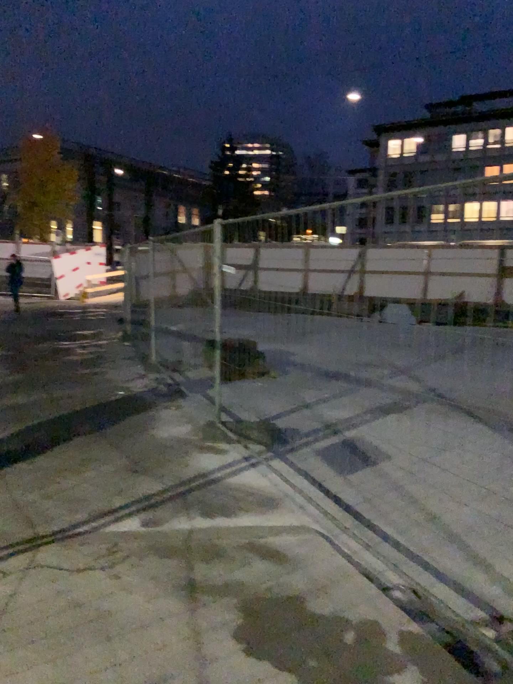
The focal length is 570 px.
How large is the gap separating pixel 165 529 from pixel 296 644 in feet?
4.23

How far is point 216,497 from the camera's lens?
3883 millimetres

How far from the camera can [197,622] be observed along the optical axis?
2.43 m

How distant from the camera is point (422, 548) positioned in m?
3.19

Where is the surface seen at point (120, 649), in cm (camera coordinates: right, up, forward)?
(-53, -124, 224)

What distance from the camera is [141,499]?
3824 mm

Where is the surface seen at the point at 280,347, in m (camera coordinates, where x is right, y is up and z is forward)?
(0.17, -0.09, 3.92)

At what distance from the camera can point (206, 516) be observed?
11.7 feet

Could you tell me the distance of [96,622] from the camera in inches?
94.9

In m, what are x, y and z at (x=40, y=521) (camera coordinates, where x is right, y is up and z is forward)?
(-1.31, -1.14, 3.47)

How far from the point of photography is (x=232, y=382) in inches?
187

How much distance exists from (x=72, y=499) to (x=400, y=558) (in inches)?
84.4

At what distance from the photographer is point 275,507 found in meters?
3.70

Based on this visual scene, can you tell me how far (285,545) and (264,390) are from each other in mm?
1249

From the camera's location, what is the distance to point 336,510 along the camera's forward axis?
3666 millimetres

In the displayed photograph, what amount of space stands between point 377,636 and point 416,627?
0.68 ft

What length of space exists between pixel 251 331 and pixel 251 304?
21 centimetres
